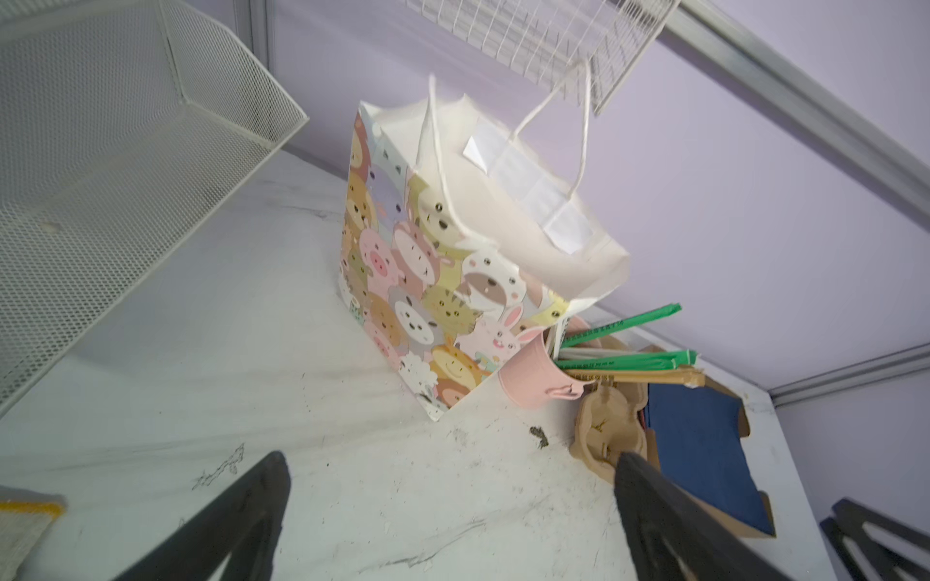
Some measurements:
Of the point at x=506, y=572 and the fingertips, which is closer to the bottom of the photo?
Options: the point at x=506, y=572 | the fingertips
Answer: the point at x=506, y=572
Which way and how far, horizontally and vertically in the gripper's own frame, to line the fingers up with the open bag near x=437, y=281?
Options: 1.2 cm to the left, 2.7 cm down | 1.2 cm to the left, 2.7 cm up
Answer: 1.2 cm to the left, 2.7 cm down
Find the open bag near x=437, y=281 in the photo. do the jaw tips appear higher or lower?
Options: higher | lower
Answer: lower
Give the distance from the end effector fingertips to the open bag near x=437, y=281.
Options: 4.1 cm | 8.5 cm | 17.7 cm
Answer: 17.7 cm
